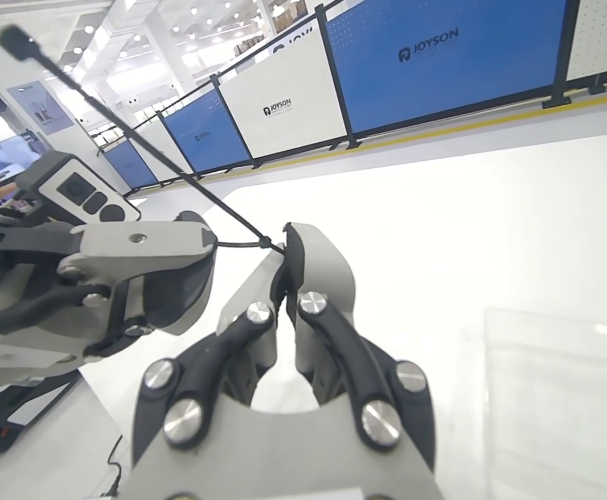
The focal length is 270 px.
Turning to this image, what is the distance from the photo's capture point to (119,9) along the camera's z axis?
171.16 inches

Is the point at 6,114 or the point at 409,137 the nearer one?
the point at 409,137

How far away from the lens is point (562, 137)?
1391 millimetres

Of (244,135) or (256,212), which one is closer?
(256,212)

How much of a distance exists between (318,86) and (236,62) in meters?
0.86

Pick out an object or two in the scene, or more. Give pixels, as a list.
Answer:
- thin black plastic zip tie (150, 151)

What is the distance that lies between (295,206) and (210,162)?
3228 mm

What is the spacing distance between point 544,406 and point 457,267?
0.14m

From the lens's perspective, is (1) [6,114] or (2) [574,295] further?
(1) [6,114]

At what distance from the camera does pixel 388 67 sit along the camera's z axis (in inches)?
77.81

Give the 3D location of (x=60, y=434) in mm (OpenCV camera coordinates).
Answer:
(-1153, 877, 1153)

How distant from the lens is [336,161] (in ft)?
7.49

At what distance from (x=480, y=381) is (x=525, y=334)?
55 millimetres

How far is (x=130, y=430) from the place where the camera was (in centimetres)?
25.8

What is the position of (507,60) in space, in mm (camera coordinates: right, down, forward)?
(1305, -1223, 1688)

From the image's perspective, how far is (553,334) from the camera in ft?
0.67

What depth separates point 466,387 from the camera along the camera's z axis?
19.6 cm

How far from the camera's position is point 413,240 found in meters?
0.34
